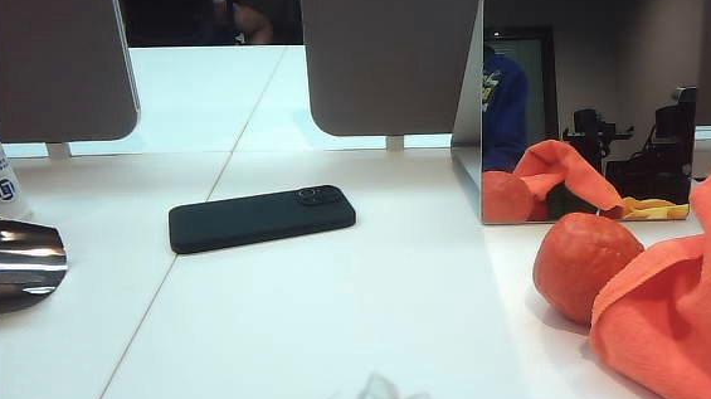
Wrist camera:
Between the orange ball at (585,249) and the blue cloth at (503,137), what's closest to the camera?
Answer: The orange ball.
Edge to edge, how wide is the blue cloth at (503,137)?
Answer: 3.9 cm.
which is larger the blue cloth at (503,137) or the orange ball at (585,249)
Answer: The blue cloth.
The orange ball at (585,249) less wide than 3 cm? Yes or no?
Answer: No.
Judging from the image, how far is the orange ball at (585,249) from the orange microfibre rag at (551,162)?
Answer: 17.8 cm.
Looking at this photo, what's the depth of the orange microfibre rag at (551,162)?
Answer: 52.5 cm.
